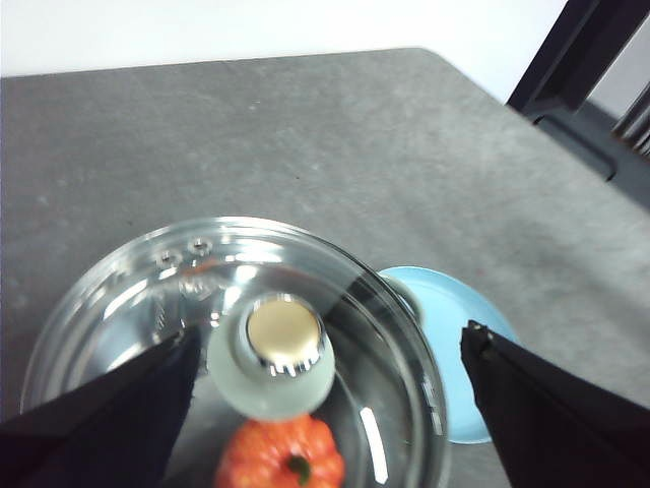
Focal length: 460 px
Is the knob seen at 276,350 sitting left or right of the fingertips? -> left
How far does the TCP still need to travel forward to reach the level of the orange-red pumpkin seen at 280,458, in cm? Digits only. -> 10.5
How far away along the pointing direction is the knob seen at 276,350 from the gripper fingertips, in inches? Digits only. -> 3.2
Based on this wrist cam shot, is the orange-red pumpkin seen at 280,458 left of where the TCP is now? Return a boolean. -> True
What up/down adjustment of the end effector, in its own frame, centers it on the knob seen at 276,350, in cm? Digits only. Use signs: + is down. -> 5.8
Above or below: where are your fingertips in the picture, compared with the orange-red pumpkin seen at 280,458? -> Above
